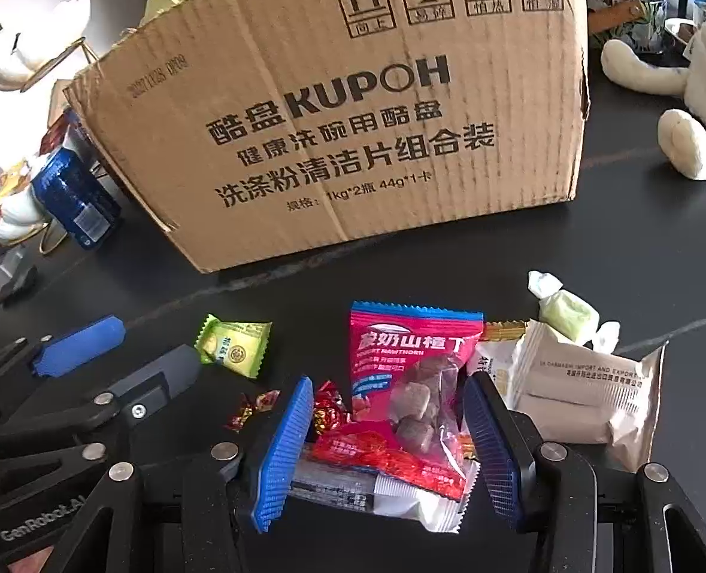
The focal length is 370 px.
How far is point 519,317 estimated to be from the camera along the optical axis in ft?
0.494

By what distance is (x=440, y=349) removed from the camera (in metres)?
0.135

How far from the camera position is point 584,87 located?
0.370 feet

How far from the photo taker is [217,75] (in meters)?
0.120

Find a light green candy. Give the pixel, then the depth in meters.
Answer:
[569,315], 0.134 meters

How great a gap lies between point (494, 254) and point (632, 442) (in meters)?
0.111

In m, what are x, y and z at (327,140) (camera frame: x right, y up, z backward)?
(-0.011, 0.061, -0.146)

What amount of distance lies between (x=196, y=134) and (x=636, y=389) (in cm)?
19.8

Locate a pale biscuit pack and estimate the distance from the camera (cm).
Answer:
(581, 390), 10.4 cm

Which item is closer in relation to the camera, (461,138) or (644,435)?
(644,435)

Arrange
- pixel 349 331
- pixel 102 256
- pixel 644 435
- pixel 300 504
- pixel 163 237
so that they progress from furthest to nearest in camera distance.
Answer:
pixel 102 256
pixel 163 237
pixel 349 331
pixel 300 504
pixel 644 435

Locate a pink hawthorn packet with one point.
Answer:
[413, 390]

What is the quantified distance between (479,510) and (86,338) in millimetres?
199

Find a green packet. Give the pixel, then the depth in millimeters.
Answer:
(233,345), 182 millimeters

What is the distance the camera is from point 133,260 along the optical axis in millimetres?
282

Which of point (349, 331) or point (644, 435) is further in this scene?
point (349, 331)

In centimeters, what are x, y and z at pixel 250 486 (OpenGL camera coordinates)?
(-2.3, -4.4, -7.0)

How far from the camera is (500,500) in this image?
0.072m

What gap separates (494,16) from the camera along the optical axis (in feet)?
0.317

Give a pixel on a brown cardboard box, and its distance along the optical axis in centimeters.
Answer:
(359, 121), 13.8 centimeters

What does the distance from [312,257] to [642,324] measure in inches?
6.95

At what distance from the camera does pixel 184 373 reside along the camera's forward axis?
0.132 metres
